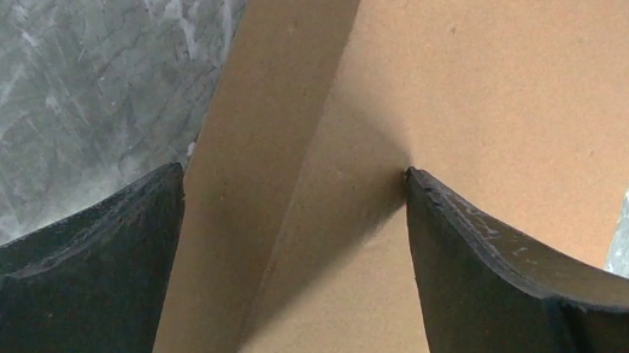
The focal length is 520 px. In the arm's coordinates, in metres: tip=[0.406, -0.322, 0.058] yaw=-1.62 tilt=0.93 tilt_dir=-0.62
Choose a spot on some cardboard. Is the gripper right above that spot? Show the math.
Cardboard: at (459, 28)
Where the gripper would land: (293, 177)
Error right in the image ≈ 0.042 m
Error up in the image ≈ 0.043 m
Image right, in the arm's axes = (cos(yaw), sin(yaw)) = (cos(-1.62), sin(-1.62)) = (-0.049, -0.999)
Image up, in the arm's axes = (-sin(yaw), cos(yaw)) = (0.999, -0.049)
Move = error right * image right + error up * image up = 0.042 * (-0.049, -0.999) + 0.043 * (0.999, -0.049) = (0.041, -0.044) m
Target = tip + move = (0.406, -0.322) + (0.041, -0.044) = (0.447, -0.366) m
Distance to move = sqrt(0.041^2 + (-0.044)^2) = 0.060 m
Lined up (within 0.02 m)? 0.060 >= 0.02, so no
